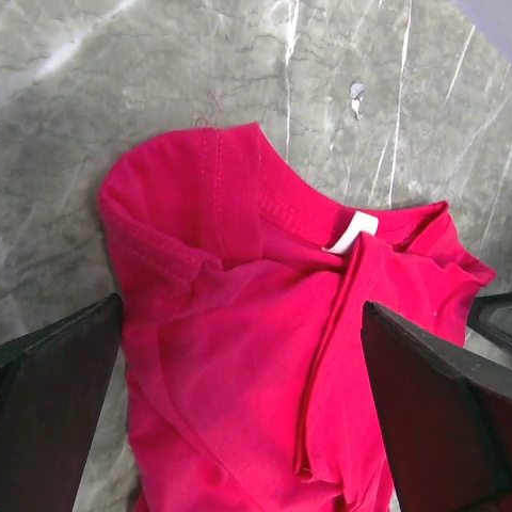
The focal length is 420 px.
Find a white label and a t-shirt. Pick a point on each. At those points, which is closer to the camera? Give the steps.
White label: at (363, 223), depth ≈ 22.8 cm
T-shirt: at (252, 416), depth ≈ 20.5 cm
Depths: 20.5 < 22.8
Answer: t-shirt
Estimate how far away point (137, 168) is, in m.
0.151
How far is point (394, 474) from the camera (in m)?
0.112
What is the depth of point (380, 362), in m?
0.125
